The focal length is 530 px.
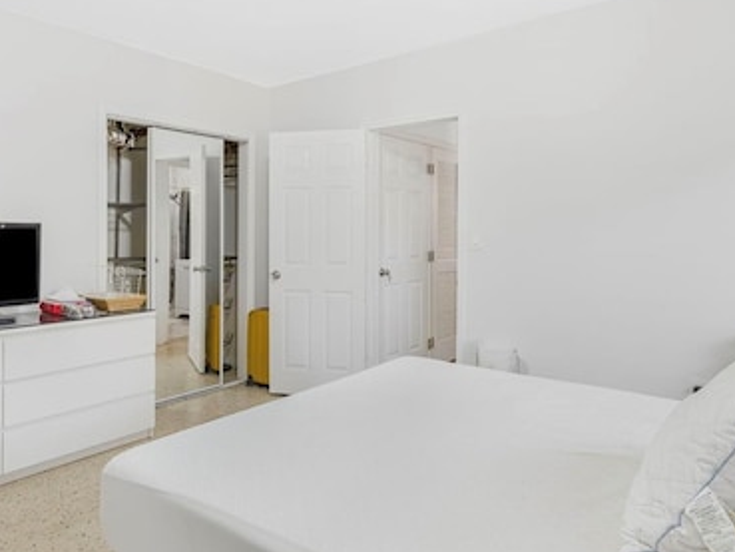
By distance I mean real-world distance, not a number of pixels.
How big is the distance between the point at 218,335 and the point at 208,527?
3522 mm

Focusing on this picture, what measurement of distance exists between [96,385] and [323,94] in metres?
2.69

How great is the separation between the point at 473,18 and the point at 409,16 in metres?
0.41

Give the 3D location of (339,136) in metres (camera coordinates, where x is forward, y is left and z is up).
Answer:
(4.03, 0.21, 1.09)

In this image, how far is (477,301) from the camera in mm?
3601

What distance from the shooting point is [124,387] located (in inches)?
126

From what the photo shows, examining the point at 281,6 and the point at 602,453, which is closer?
the point at 602,453

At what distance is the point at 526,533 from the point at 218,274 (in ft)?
12.6

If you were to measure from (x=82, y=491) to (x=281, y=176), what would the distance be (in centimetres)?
249

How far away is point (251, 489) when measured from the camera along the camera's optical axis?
1318 millimetres

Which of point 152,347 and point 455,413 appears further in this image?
point 152,347

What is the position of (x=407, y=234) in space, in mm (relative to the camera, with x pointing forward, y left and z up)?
(4498, -345, 372)

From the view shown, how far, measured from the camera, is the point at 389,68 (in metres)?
3.89

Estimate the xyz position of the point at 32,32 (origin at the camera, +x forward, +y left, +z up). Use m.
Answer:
(3.07, 1.98, 1.45)

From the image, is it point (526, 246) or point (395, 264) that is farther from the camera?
point (395, 264)

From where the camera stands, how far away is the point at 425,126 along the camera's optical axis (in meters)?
4.21

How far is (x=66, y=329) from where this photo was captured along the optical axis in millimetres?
2899

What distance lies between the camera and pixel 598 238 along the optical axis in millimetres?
3097

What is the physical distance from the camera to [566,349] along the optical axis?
326cm

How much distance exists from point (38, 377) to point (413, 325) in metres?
2.78

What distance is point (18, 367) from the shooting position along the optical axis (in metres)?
2.73

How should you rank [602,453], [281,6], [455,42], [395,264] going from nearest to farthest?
[602,453], [281,6], [455,42], [395,264]

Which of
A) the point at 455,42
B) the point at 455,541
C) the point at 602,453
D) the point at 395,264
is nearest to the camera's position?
the point at 455,541
